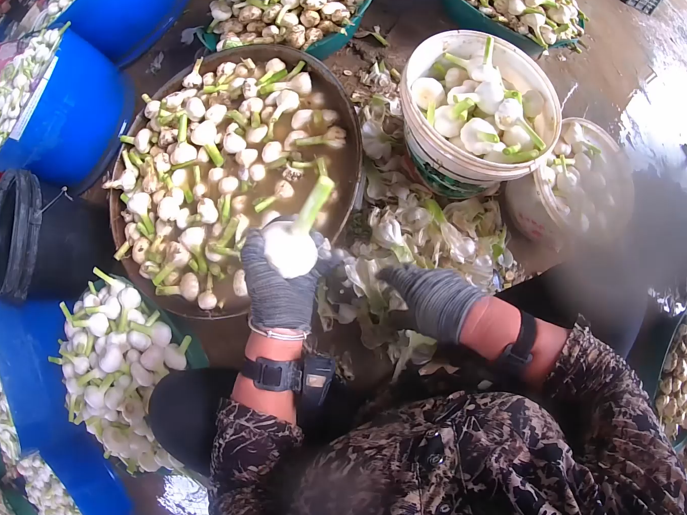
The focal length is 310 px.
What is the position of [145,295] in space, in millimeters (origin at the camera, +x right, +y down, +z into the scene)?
(-456, 88, 610)

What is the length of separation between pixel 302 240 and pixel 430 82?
0.407 metres

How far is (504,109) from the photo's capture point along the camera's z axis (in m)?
0.415

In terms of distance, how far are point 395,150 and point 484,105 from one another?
28.7cm

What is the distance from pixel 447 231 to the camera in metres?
0.597

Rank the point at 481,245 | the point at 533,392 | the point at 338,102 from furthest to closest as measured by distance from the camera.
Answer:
1. the point at 481,245
2. the point at 338,102
3. the point at 533,392

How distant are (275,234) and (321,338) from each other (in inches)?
18.03

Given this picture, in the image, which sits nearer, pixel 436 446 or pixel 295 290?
pixel 436 446

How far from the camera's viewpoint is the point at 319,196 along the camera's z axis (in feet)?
0.992

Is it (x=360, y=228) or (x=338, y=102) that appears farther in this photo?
(x=360, y=228)

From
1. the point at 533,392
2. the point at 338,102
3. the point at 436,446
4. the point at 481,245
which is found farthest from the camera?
the point at 481,245

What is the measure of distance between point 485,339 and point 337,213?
35.8cm

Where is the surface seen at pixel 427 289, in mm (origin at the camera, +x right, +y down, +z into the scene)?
(96, 36, 346)

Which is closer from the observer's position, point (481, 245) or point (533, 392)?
point (533, 392)

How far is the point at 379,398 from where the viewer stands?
395mm

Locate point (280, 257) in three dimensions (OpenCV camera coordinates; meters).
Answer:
(-0.068, 0.000, 0.330)

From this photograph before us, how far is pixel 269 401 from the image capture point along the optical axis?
0.315 meters

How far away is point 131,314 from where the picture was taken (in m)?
0.561

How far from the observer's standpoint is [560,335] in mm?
278

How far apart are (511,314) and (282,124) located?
553mm

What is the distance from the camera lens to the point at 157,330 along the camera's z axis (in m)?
0.588

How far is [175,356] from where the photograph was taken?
1.934 feet

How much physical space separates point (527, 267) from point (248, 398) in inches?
27.27
